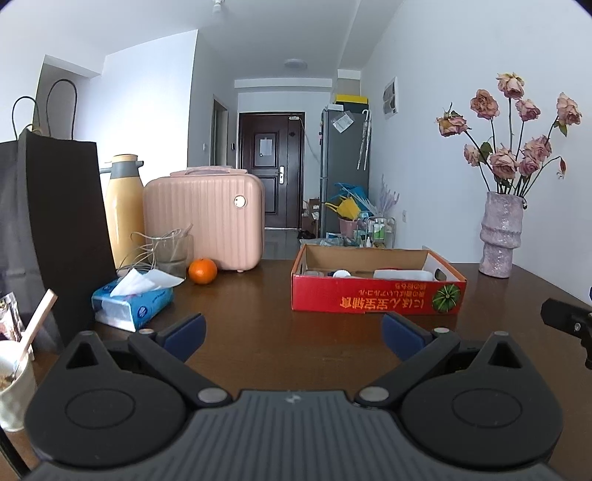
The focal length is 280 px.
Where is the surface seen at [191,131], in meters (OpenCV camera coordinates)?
(-1.106, -1.228, 2.634)

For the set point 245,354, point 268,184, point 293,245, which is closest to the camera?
point 245,354

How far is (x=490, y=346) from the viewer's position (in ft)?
0.24

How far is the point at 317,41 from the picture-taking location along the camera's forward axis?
104.59 inches

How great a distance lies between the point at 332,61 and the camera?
3258 millimetres

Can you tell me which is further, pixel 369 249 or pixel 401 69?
pixel 401 69

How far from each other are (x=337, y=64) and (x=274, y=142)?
5.973ft

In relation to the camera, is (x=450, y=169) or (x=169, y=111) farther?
(x=169, y=111)

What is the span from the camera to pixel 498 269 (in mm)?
630

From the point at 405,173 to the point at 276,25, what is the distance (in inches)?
83.97

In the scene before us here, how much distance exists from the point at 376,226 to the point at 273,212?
3.07 meters

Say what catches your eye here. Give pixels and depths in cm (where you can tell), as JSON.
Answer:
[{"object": "stick", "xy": [37, 320]}, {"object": "black paper bag", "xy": [55, 237]}, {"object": "red cardboard box", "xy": [377, 298], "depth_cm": 45.9}, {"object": "dark wooden table", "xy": [259, 333], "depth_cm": 41.0}, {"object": "pink suitcase", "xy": [203, 222], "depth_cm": 61.9}, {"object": "tissue pack", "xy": [133, 303], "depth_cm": 37.3}]

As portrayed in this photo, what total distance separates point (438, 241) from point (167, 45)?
3.28 metres

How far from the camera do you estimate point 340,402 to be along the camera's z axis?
0.06 metres

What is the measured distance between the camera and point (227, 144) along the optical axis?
4097mm

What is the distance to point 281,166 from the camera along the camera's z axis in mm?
4739

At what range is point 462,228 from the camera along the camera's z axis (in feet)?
3.88

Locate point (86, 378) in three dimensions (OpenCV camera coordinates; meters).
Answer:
(-0.057, 0.036, 0.053)
